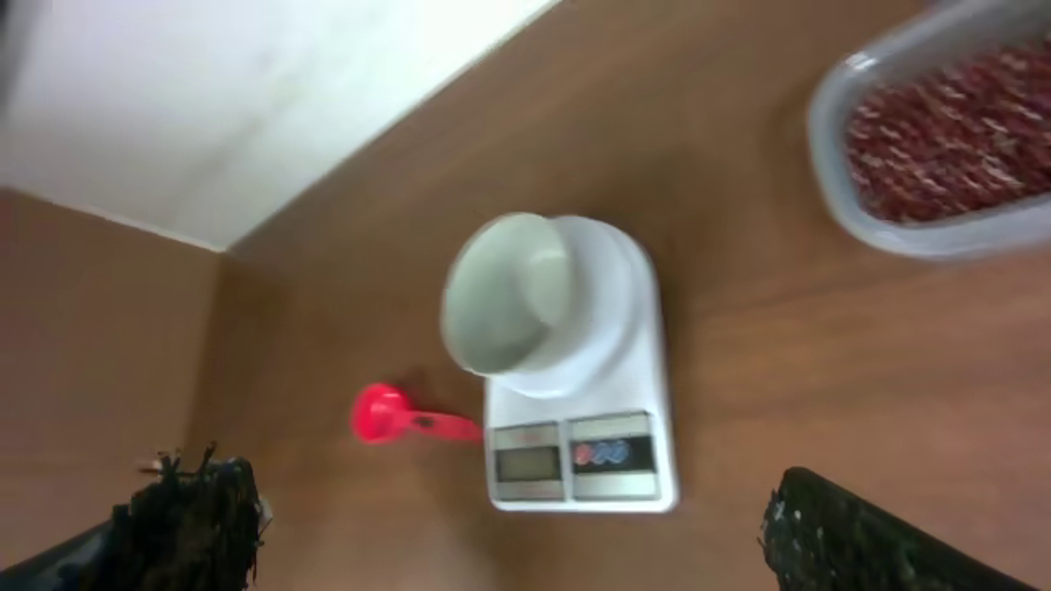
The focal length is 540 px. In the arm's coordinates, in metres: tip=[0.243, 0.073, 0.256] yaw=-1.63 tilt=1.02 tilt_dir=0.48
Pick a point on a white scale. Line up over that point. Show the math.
White scale: at (578, 412)
Spot straight below the gripper: (842, 507)
Offset right in the picture ≈ -0.153 m
Offset up in the picture ≈ 0.064 m
Picture right, in the arm's axes = (cos(yaw), sin(yaw)) = (cos(-1.63), sin(-1.63)) = (-0.059, -0.998)
Picture up, in the arm's axes = (-sin(yaw), cos(yaw)) = (0.998, -0.059)
Move = offset right × picture right + offset up × picture up = -0.153 × (-0.059, -0.998) + 0.064 × (0.998, -0.059) = (0.073, 0.149) m
New position = tip + move = (0.243, 0.073) + (0.073, 0.149) = (0.316, 0.222) m
Distance to move = √(0.073² + 0.149²) = 0.166 m
Already lined up (within 0.02 m)? 0.166 ≥ 0.02, so no
